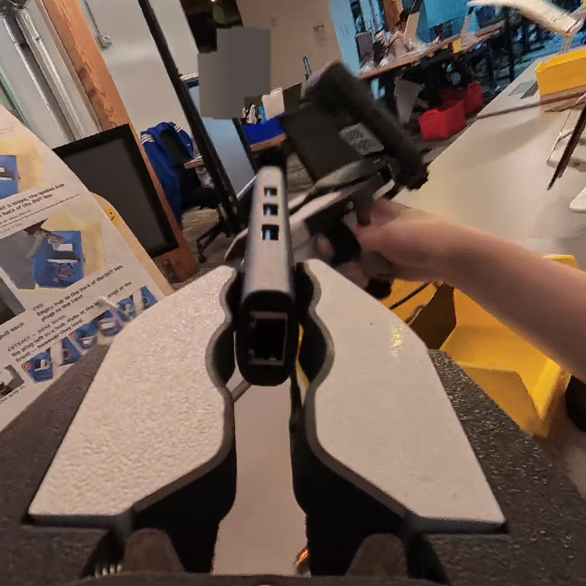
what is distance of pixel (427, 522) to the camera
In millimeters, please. approx. 63 millimeters
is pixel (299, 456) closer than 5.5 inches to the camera yes
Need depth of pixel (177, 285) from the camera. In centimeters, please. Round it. approx. 347 centimeters
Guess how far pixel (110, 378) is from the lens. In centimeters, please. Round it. approx. 8 centimeters
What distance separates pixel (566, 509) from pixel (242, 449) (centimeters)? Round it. approx. 51 centimeters
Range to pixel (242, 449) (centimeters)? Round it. approx. 54 centimeters
